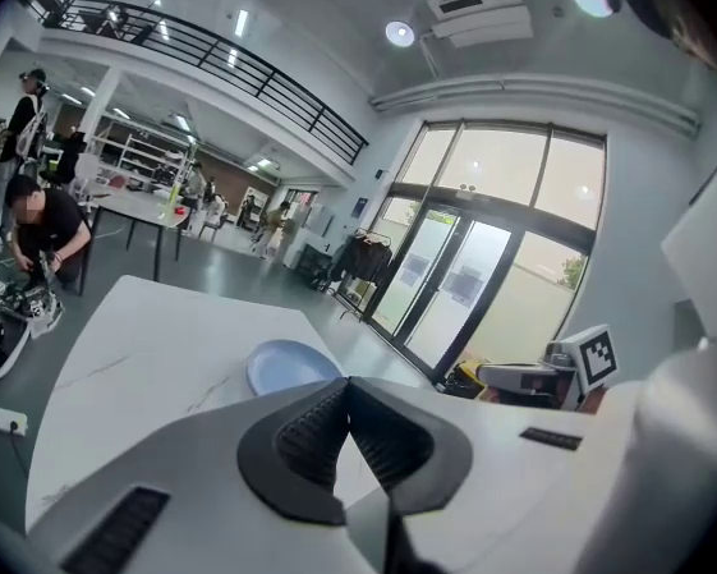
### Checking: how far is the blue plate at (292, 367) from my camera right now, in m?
0.49

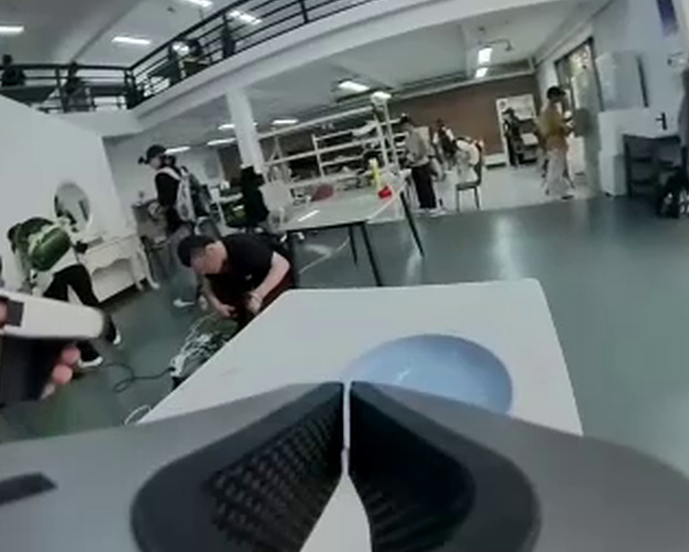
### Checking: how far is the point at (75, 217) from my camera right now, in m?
3.20

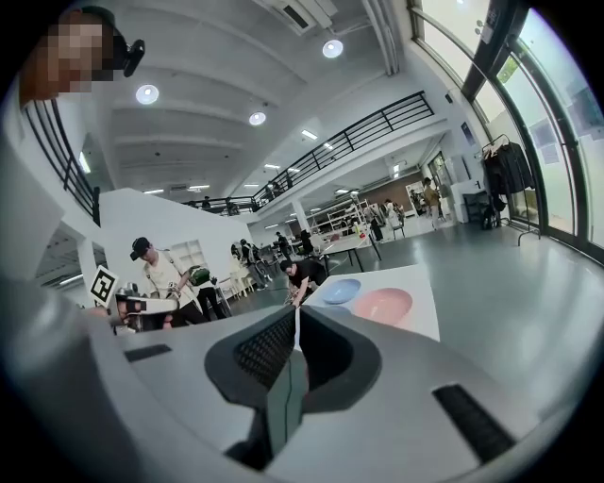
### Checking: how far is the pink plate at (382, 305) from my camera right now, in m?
0.55

